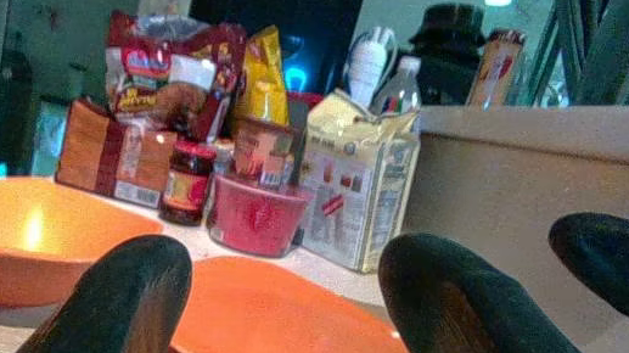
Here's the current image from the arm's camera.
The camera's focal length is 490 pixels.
Moving sideways, through which edge could the dark jar leave the frame after the shorter trip: right or left?
Answer: Left
If a marble started at the dark jar and rolled straight toward the right edge of the photo, would it cross the photo's centre line?
Answer: Yes
